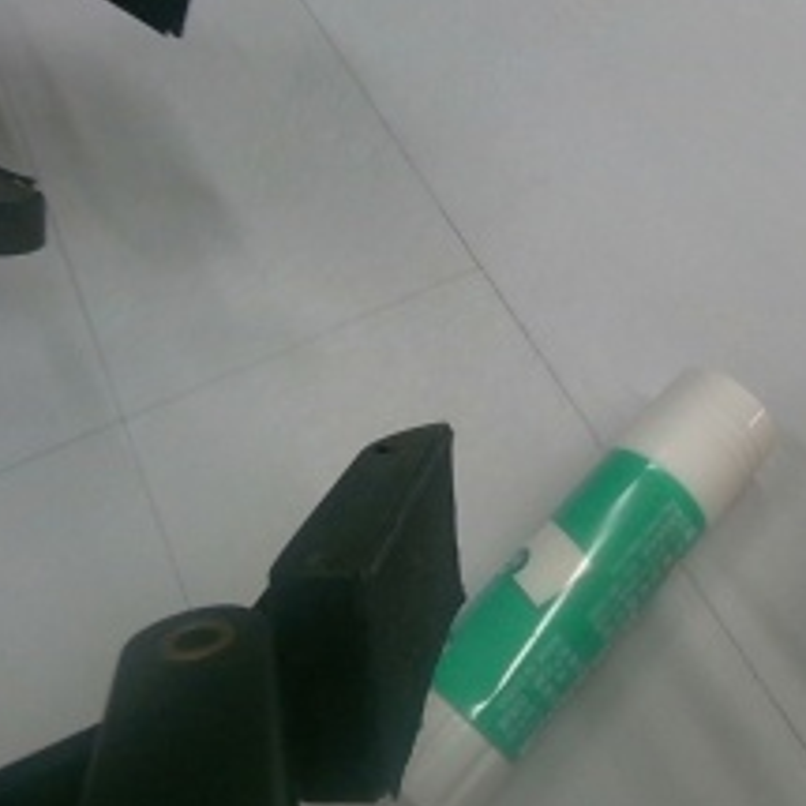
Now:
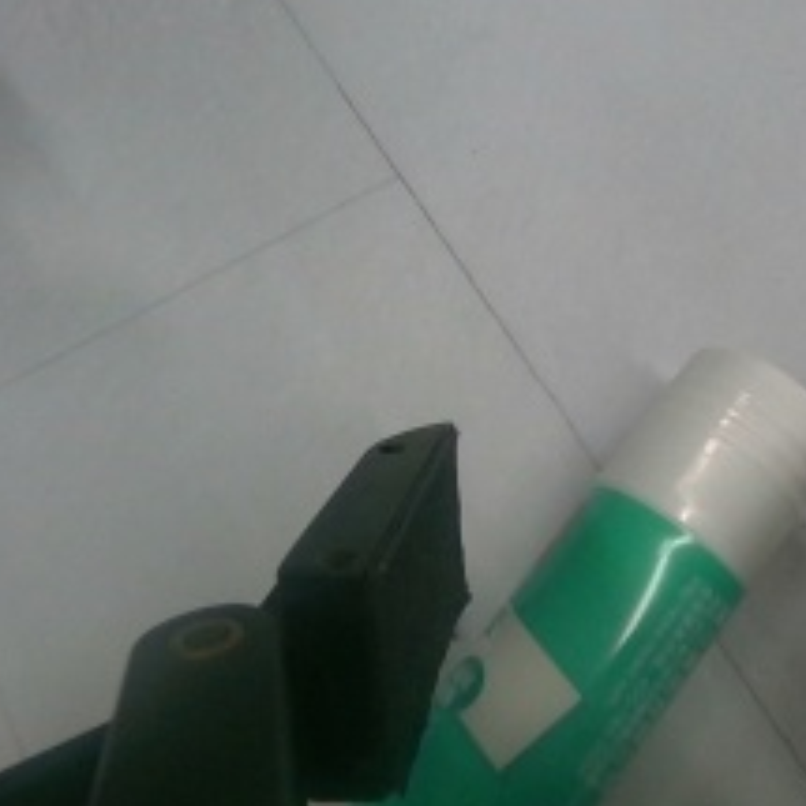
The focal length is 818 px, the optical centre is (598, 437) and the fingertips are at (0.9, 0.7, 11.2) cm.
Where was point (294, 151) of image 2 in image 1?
[407, 248]
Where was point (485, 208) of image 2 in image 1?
[539, 289]
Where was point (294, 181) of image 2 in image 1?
[406, 267]
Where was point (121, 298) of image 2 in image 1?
[283, 335]
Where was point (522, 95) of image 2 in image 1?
[569, 218]
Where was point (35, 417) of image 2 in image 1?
[219, 410]
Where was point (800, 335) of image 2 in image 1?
[757, 379]
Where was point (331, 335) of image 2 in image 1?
[427, 366]
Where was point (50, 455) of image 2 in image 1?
[228, 435]
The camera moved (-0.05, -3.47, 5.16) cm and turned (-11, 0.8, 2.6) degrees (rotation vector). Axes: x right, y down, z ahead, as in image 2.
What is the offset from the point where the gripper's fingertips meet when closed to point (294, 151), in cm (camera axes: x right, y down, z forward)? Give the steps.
Same point in image 1: (407, 248)
Lens distortion: small
Without the rotation = (407, 248) rotated by (11, -0.8, -2.6) degrees = (369, 82)
Disparity in x = 369 - 294 = 75 px
Pixels from centre = 369 - 598 = -229 px
Depth = (focal length × move right - pixels from centre × move ahead) / disparity = (818 × (-0.05) - (-229) × 5.16) / 75 = (-40.9 - (-1181.64)) / 75 = 1140.74 / 75 = 15.2 cm
Right of the camera = (x - centre x) × depth / focal length = (294 - 598) × 15.2 / 818 = -5.6 cm
Down from the camera = (y - centre y) × depth / focal length = (151 - 437) × 15.2 / 818 = -5.3 cm
Offset = (right, down, depth) - fingertips = (-5.6, -5.3, 15.2) - (0.9, 0.7, 11.2) = (-6.5, -6.0, 4.0) cm
Between the fingers? no
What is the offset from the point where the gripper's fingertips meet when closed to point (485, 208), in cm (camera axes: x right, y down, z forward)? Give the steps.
Same point in image 1: (539, 289)
Lens distortion: small
Without the rotation = (539, 289) rotated by (11, -0.8, -2.6) degrees = (513, 122)
Disparity in y = 122 - 208 = -86 px
Pixels from centre = 122 - 437 = -315 px
Depth = (focal length × move down - pixels from centre × move ahead) / disparity = (818 × (-3.47) - (-315) × 5.16) / (-86) = (-2838.46 - (-1625.4)) / (-86) = -1213.06 / (-86) = 14.1 cm
Right of the camera = (x - centre x) × depth / focal length = (485 - 598) × 14.1 / 818 = -1.9 cm
Down from the camera = (y - centre y) × depth / focal length = (208 - 437) × 14.1 / 818 = -3.9 cm
Offset = (right, down, depth) - fingertips = (-1.9, -3.9, 14.1) - (0.9, 0.7, 11.2) = (-2.8, -4.6, 2.9) cm
Between the fingers? no
